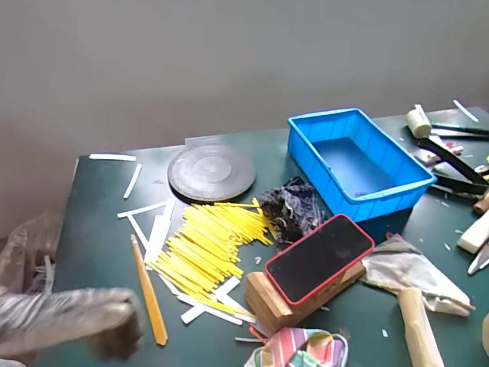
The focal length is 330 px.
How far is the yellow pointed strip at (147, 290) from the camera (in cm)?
54.5
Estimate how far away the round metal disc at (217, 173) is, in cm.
74.1
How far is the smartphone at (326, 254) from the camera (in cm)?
52.0
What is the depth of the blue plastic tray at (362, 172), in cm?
74.1
